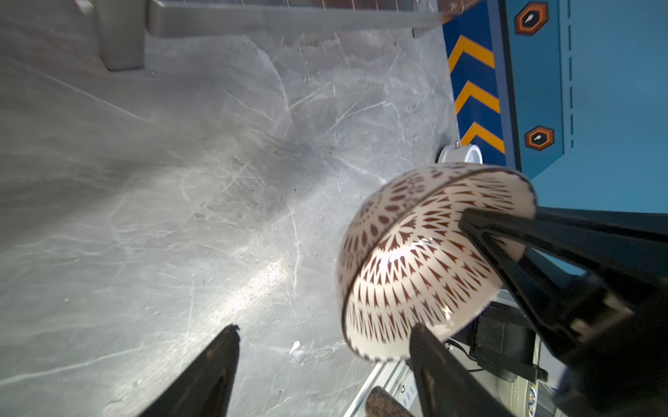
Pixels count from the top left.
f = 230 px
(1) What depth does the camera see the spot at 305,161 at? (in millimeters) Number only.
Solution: 241
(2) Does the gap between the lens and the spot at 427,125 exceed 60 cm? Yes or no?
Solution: no
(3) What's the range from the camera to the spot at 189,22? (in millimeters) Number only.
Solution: 123
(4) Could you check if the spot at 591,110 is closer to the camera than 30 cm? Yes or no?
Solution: no
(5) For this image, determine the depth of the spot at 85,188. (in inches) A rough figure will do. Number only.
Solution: 6
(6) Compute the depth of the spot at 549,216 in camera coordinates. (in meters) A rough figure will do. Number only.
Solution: 0.12
